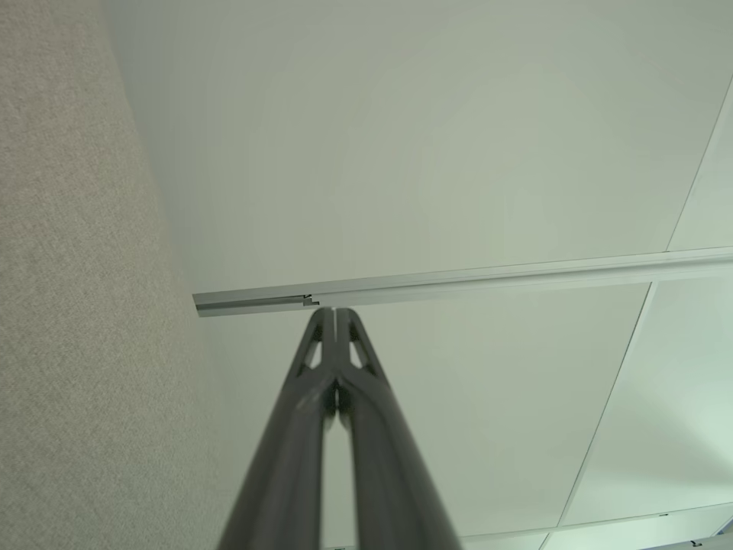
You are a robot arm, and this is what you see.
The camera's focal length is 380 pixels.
Q: Farther one, the spot at pixel (563, 392) or the spot at pixel (602, 141)?
A: the spot at pixel (563, 392)
Q: Farther one, the spot at pixel (556, 167) or the spot at pixel (359, 88)?
A: the spot at pixel (556, 167)
Q: Farther one, the spot at pixel (33, 388) or the spot at pixel (523, 79)?
A: the spot at pixel (523, 79)
Q: distance from camera to the spot at pixel (190, 333), in cm?
A: approx. 41.1 centimeters
